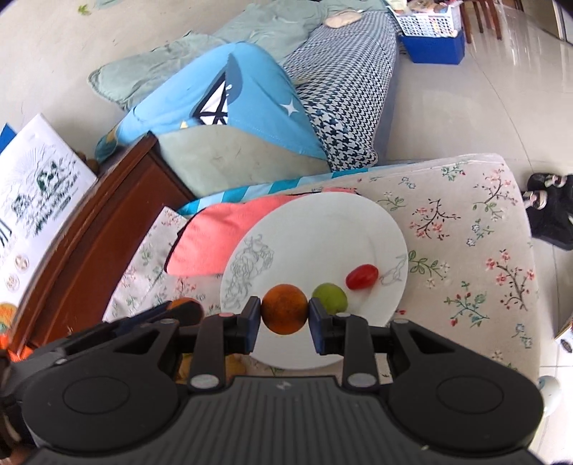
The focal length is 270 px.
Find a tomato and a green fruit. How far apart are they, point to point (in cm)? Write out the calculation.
Tomato: at (362, 276), depth ≈ 22.8 cm
Green fruit: at (331, 298), depth ≈ 22.0 cm
Difference in the image plane ≈ 3.3 cm
Depth difference = 22.8 - 22.0 = 0.8 cm
Straight-line distance = √(difference in the image plane² + depth difference²) = √(3.3² + 0.8²) = 3.4 cm
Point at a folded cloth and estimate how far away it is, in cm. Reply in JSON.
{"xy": [218, 236], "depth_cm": 36.5}
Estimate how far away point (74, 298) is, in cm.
35.1
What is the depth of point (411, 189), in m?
0.290
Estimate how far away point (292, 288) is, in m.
0.139
